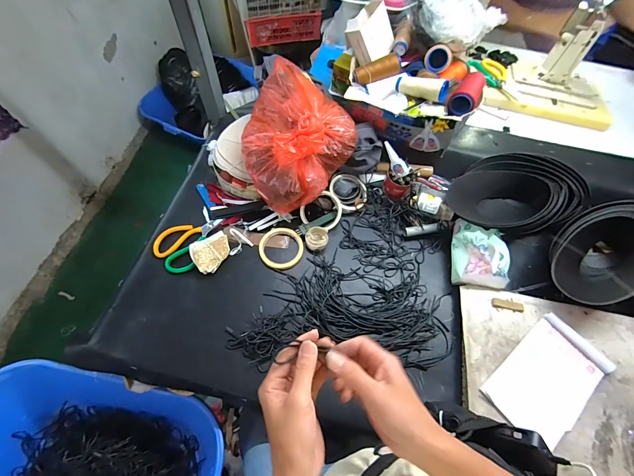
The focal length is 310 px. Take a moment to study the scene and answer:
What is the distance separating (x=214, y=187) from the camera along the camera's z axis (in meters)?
0.733

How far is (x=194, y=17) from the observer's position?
0.615 meters

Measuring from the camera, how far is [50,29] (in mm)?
1149

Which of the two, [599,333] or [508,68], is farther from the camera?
[508,68]

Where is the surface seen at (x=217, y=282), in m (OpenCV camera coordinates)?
(-0.202, 0.091, 0.631)

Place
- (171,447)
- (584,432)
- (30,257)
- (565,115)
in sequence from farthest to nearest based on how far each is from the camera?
(30,257)
(565,115)
(171,447)
(584,432)

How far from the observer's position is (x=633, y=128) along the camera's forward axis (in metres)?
0.836

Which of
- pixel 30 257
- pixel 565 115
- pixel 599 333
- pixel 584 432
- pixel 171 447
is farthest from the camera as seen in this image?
pixel 30 257

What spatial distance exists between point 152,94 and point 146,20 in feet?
1.092

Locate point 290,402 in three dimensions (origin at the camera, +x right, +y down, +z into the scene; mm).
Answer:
(-24, 150, 285)

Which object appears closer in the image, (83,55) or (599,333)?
(599,333)

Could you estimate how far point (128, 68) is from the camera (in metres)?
1.507

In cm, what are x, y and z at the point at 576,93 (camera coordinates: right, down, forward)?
(68.2, -37.8, 81.6)

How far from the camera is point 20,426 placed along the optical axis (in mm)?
667

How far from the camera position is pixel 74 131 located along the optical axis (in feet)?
4.345

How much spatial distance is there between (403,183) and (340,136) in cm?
18.2

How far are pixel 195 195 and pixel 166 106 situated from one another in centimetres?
120.4

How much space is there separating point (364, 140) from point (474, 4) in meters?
0.360

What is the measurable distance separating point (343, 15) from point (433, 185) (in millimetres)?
528

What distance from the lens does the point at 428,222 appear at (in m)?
0.697

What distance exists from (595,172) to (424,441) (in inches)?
32.37

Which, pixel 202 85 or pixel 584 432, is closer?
pixel 584 432

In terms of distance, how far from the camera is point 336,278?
651 mm
